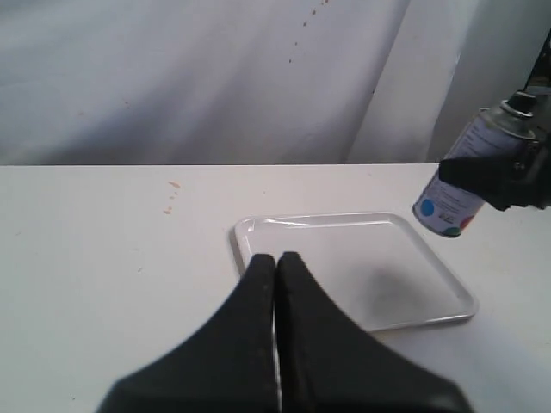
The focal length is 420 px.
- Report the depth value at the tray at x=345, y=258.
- 57.7 cm.
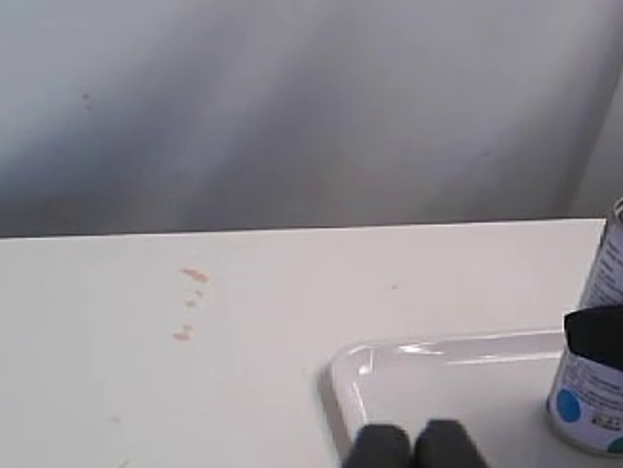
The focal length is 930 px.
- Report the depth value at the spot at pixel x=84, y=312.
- 63.0 cm.
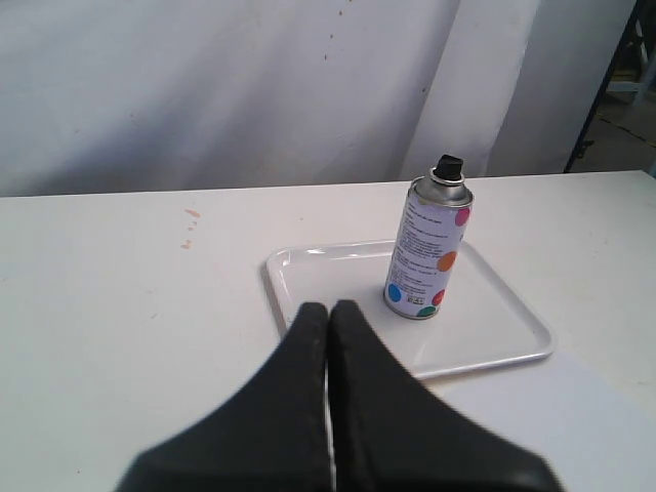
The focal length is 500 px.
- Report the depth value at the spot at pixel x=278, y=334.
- 49.7 cm.
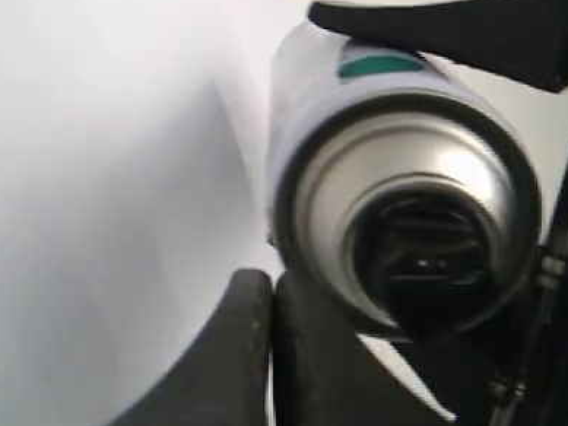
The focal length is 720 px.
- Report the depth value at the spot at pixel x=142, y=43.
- 25.4 cm.
